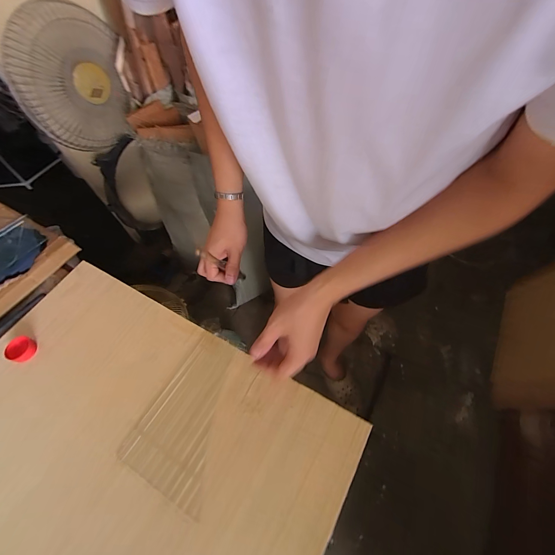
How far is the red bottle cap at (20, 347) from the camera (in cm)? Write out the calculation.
Edges: (4, 349), (37, 349)
True size ≈ 5.6 cm
Size in the image = 37 - 4 = 33 px
Focal length ≈ 290 px
Depth = focal length × true size / size in the image = 290 × 5.6 / 33 = 49.2 cm
